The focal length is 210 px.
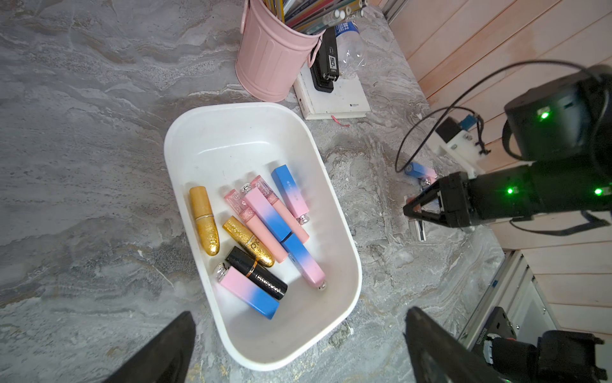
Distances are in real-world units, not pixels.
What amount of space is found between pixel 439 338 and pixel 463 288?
1.549 ft

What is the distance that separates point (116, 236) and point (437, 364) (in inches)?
10.63

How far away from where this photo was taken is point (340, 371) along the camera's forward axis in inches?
10.96

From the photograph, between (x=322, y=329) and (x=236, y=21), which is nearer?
(x=322, y=329)

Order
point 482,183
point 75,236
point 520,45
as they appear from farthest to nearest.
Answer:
point 520,45
point 482,183
point 75,236

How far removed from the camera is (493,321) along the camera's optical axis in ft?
1.422

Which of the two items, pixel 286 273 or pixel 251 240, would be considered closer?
pixel 251 240

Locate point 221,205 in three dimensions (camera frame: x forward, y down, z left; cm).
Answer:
(26.5, 1.1, 9.7)

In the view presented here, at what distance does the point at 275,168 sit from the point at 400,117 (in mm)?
357

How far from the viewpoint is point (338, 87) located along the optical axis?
39.2cm

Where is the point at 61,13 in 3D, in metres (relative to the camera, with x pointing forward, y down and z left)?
(0.244, -0.196, 0.273)

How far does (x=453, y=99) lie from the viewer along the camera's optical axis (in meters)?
0.589

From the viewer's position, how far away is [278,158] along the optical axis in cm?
31.3

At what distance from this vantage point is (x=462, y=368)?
64 millimetres

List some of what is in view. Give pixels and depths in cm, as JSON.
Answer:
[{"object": "storage box", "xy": [231, 109], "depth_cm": 23.4}]

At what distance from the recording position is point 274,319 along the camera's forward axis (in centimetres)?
25.5

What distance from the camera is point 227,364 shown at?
227 mm

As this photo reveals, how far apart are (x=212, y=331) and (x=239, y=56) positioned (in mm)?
329
